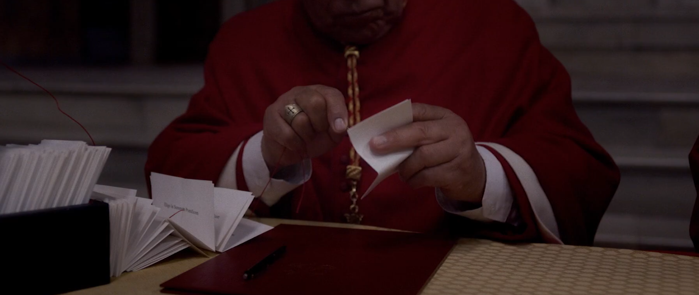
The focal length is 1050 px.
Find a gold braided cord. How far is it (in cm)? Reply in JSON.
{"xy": [353, 120], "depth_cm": 187.3}
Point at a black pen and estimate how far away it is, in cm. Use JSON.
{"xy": [263, 263], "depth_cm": 136.3}
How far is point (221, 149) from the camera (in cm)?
184.4
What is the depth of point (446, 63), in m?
1.920
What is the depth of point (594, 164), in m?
1.780
